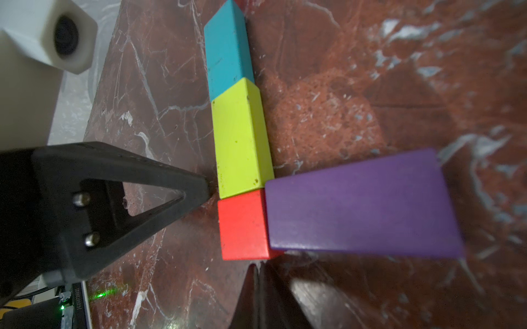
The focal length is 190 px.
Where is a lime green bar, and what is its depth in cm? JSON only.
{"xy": [244, 162], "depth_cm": 9.6}
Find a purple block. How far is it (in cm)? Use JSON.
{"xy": [376, 206], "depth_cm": 6.0}
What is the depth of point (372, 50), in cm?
8.1
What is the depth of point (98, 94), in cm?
37.0
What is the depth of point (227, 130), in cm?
10.7
